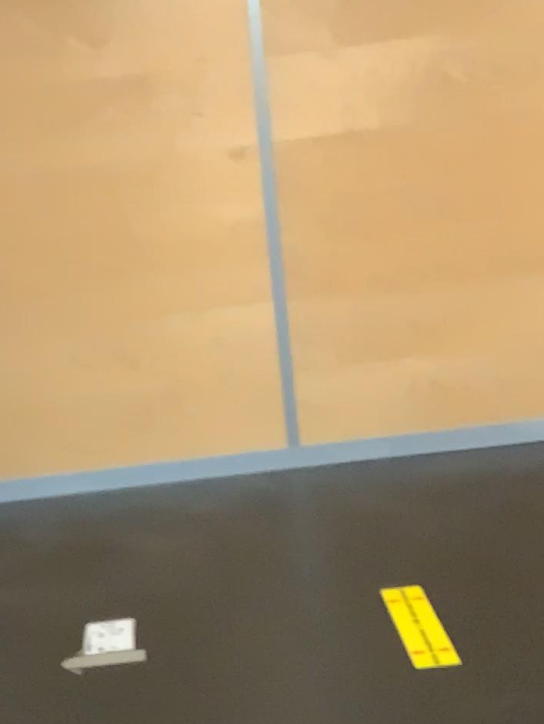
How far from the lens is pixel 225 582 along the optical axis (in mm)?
3305

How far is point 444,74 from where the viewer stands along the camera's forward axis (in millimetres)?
3819

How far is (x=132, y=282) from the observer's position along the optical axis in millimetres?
3890

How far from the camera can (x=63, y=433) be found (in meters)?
4.01

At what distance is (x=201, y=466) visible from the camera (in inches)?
159

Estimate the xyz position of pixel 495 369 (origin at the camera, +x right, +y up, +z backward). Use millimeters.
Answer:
(725, -25, -4081)

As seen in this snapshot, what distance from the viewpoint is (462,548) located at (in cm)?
339

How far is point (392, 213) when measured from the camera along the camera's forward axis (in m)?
3.92

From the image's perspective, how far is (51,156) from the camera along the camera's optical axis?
3768 millimetres

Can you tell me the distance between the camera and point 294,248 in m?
3.91

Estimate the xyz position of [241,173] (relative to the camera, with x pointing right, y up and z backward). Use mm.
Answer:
(-93, 583, -3833)

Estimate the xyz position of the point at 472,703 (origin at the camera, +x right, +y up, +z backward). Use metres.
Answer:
(0.42, -0.72, -2.62)
